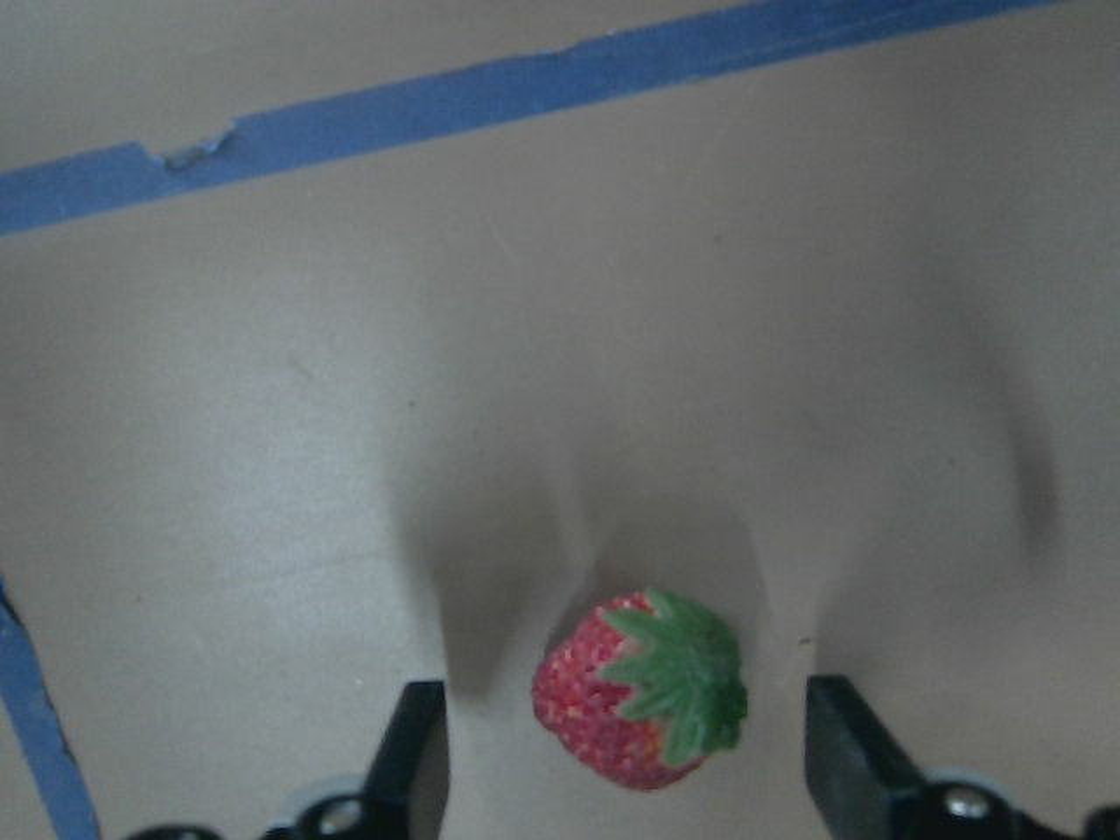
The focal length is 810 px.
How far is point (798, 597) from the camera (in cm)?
15.4
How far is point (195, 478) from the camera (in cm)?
15.0
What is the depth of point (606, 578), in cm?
15.4
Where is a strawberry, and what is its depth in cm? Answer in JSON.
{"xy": [643, 695], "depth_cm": 12.8}
